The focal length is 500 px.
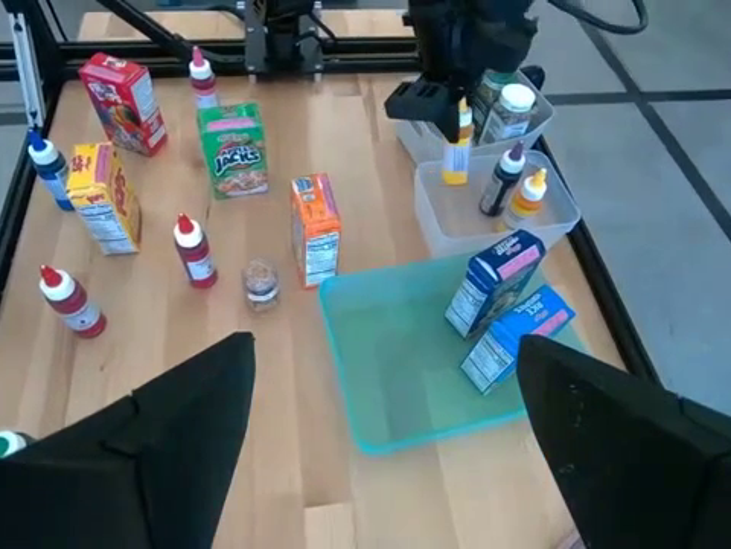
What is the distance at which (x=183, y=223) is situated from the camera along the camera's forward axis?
0.51 meters

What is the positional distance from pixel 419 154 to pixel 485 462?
41.1 cm

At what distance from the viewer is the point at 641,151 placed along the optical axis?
2065 mm

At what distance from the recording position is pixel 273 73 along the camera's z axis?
0.79 meters

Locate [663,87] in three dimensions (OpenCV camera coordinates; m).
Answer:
(1.378, -0.865, 2.329)

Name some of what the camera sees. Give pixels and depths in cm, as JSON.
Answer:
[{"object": "held bottle", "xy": [459, 134], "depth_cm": 55.0}, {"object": "bin", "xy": [492, 214], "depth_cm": 68.2}]

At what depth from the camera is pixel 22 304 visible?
0.55 m

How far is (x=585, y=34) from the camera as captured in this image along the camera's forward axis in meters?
2.52

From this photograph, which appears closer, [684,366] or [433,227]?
[433,227]

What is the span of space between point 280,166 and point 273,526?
0.46 meters

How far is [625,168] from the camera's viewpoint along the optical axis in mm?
1997

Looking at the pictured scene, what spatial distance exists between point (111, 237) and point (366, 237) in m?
0.31

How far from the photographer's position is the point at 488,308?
539 mm

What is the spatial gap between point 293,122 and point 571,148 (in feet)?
5.28

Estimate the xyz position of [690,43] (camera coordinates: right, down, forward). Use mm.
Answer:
(1648, -1171, 2552)

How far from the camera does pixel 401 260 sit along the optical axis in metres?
0.64

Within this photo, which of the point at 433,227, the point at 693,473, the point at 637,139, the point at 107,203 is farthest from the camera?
the point at 637,139
